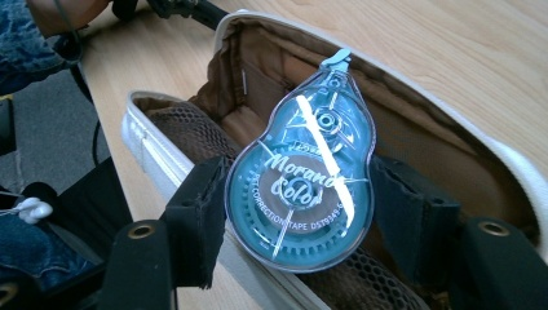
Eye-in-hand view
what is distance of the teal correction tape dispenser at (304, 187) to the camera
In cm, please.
7.9 cm.
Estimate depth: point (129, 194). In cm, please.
24.2 cm.
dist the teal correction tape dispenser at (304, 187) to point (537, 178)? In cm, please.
8.8 cm.
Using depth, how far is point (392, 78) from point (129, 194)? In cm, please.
22.3 cm.
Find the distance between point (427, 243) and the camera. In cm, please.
6.8 cm.
